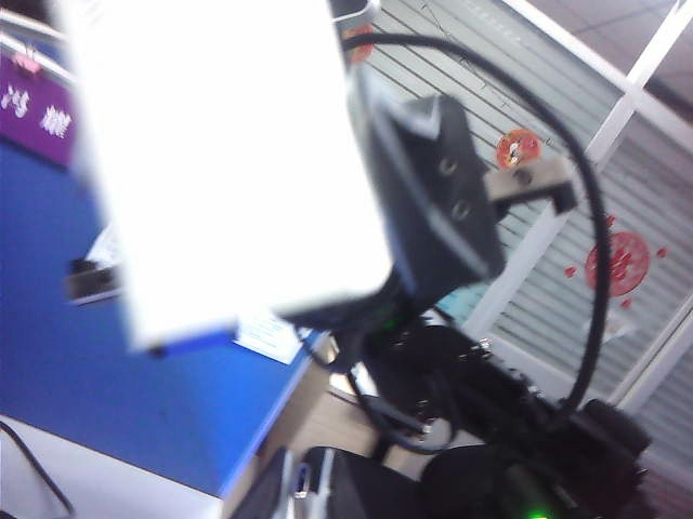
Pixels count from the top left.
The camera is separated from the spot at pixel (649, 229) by 1818 millimeters.
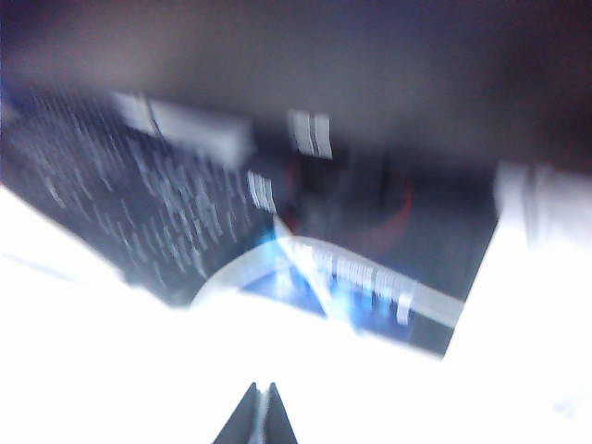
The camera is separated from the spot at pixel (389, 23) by 203 millimeters.
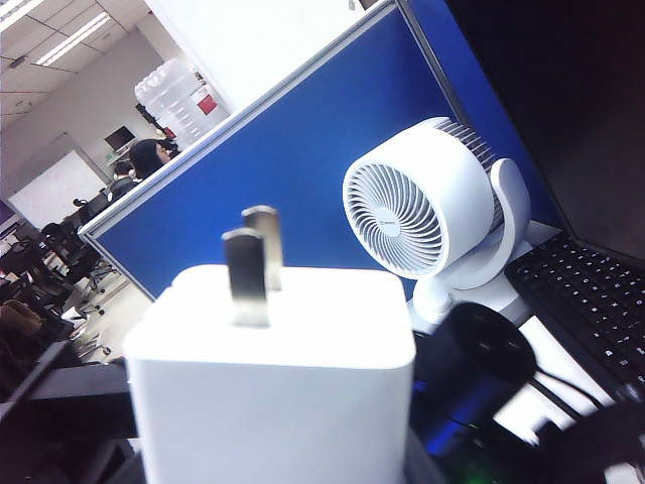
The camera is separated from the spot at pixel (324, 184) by 723 millimeters.
